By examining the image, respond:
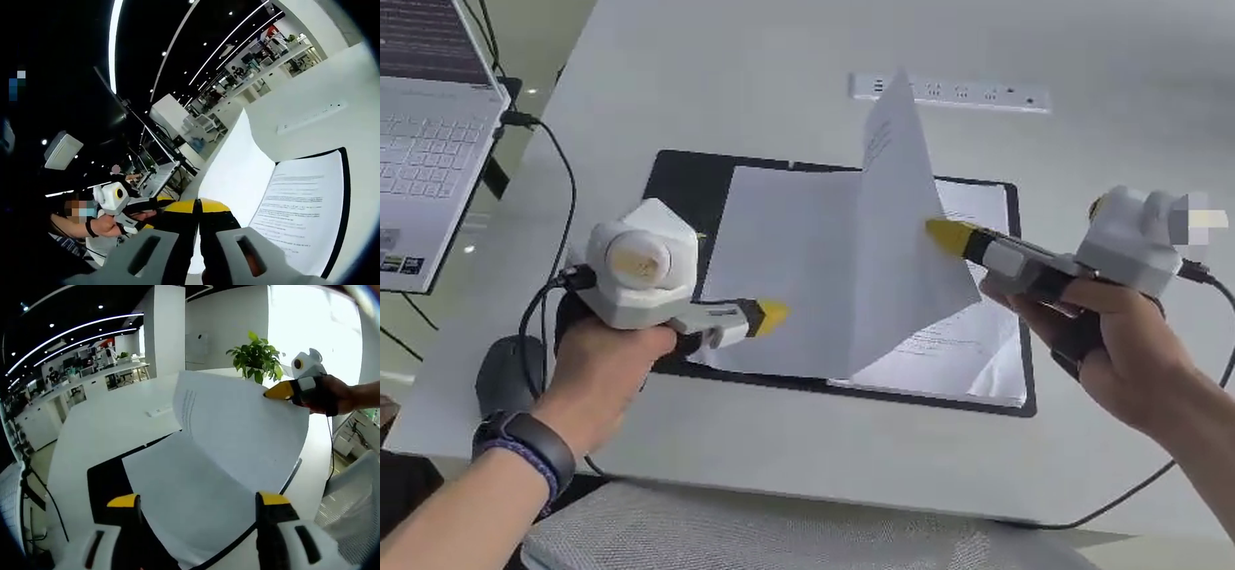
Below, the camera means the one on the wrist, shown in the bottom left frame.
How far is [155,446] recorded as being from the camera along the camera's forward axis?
0.344 meters

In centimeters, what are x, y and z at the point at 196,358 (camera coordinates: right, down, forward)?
(14.8, -177.4, 323.0)

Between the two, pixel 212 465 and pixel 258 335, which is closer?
pixel 212 465

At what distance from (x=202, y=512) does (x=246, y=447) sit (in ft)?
0.446

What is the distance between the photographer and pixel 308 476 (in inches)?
8.90

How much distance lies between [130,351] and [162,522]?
7603mm

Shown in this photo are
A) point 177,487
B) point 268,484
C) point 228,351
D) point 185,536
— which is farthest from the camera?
point 228,351

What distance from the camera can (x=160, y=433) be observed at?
0.402m

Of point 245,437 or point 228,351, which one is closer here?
point 245,437

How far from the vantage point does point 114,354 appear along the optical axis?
348.2cm

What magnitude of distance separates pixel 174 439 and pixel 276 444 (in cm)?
25.1

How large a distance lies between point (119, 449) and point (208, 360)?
3184 mm

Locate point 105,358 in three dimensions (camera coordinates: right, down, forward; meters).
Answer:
(-2.667, -2.156, 3.299)

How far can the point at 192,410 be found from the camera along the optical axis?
11.43 inches

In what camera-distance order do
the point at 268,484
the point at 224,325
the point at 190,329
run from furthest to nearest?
the point at 190,329 → the point at 224,325 → the point at 268,484

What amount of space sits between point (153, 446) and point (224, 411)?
20.7 cm

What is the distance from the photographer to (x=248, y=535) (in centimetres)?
15.4

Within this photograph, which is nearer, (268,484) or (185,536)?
(185,536)

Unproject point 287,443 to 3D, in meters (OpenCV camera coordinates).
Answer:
(0.148, 0.023, 0.169)

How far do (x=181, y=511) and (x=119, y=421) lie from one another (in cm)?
40.2

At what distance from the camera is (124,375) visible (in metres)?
3.641

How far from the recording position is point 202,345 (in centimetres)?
287.1

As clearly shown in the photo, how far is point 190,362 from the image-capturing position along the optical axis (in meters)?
3.450
